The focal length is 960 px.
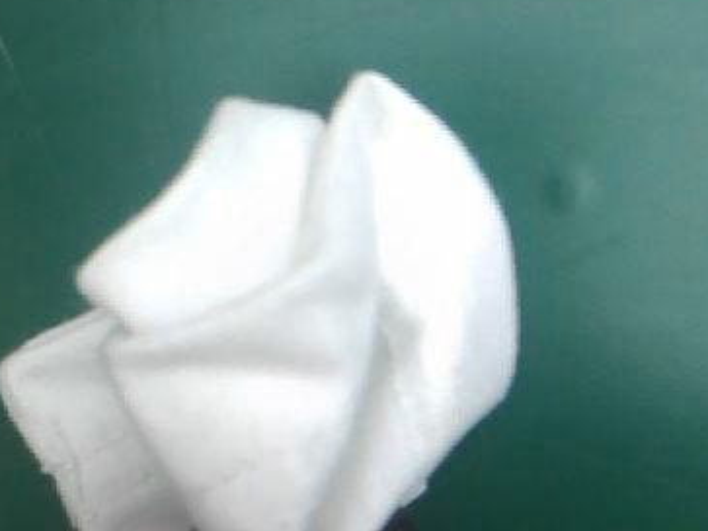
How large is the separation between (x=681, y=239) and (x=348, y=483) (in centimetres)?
4.5

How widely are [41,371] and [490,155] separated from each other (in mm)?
59

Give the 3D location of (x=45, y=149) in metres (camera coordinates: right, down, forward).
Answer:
(-0.036, -0.014, 0.112)

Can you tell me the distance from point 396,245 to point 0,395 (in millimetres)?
54

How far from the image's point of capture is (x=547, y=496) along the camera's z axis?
0.114 m

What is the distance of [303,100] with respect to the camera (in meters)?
0.109

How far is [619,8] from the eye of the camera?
4.10 inches

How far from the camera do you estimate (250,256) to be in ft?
0.346

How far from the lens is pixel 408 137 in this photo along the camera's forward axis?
108mm

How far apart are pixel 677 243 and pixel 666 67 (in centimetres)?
1.9

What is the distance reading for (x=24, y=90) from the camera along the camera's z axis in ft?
0.365

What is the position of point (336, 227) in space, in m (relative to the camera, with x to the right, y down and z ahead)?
(-0.002, -0.004, 0.105)

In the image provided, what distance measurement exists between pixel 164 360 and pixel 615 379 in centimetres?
5.1

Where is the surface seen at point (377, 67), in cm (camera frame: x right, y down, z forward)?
(0.3, -2.2, 10.7)

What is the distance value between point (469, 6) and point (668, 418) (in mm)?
51

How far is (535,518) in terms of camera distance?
115 mm

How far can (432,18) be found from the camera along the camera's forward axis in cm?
10.6

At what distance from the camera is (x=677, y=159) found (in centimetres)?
10.6
